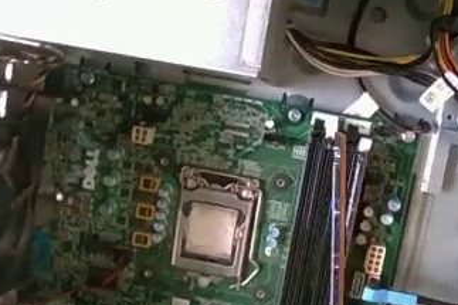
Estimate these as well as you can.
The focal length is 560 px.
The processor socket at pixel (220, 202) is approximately forty-nine millimetres in width.
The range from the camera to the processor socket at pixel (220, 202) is three hundred fifty-eight millimetres.
